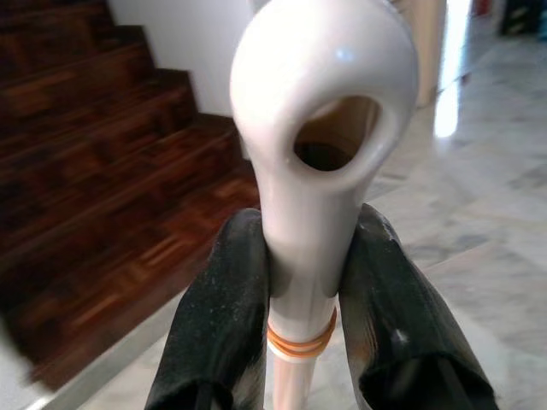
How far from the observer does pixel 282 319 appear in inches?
3.87

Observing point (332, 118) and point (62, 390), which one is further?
point (62, 390)

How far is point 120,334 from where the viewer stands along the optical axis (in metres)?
0.898

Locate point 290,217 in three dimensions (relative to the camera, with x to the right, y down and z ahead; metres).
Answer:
(0.002, 0.002, 0.069)

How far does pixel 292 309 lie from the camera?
93 millimetres

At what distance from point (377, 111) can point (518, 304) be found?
1.120 m

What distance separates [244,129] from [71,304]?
1.056 metres

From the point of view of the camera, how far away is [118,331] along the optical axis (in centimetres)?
89.3

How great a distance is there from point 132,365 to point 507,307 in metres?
1.024

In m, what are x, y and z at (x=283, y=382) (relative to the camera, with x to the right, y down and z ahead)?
(0.002, 0.067, 0.133)

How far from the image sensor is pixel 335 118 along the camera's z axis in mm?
65

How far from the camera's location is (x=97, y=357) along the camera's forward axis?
0.870 m

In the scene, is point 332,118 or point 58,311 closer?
point 332,118

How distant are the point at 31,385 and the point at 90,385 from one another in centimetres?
12.9

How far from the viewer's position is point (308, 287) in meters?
0.084

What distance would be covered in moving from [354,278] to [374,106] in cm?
3.5

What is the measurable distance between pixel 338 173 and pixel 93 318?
3.278ft

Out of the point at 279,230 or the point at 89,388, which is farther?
the point at 89,388

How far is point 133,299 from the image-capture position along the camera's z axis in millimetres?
920

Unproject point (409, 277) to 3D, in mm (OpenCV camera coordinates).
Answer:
(25, 14, 67)

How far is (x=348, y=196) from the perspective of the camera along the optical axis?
65 mm
